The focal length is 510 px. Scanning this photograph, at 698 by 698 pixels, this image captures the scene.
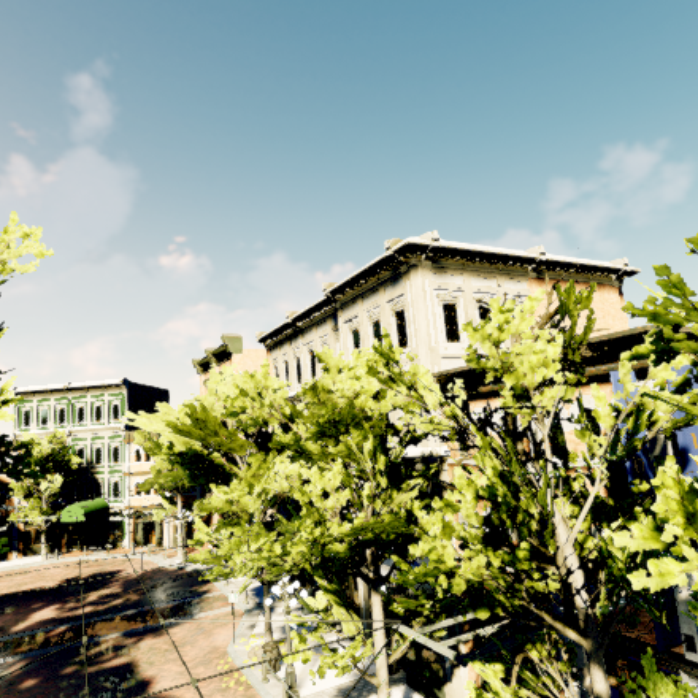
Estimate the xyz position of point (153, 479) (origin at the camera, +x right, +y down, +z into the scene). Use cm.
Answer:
(-1446, 965, 3709)

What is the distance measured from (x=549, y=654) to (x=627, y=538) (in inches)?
244

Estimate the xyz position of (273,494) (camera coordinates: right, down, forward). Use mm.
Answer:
(-3005, 5749, 20060)

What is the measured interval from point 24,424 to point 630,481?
164 feet

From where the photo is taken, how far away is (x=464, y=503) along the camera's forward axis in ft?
27.5

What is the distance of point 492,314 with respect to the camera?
311 inches

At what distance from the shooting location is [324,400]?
12582mm

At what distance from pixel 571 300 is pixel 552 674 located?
638 cm

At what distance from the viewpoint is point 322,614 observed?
1253 centimetres

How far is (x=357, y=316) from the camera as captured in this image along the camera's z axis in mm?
20502

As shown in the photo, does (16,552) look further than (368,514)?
Yes

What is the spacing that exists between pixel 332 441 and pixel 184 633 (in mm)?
16464

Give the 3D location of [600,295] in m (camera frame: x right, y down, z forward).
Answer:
(10.49, -2.21, 21.49)

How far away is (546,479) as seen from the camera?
7555 millimetres

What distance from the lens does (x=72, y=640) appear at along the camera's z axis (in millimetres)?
22913

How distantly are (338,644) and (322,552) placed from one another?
11.4m

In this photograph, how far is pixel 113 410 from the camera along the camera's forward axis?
4509cm

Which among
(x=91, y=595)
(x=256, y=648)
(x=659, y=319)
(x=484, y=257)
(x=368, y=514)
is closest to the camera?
(x=659, y=319)

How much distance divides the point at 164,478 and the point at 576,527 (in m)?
34.5

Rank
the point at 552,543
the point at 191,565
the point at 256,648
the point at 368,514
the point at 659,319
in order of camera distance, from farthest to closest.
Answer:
the point at 191,565
the point at 256,648
the point at 368,514
the point at 552,543
the point at 659,319

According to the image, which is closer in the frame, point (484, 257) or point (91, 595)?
point (484, 257)

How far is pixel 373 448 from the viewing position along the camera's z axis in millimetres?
10675

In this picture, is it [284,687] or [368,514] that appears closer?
[368,514]
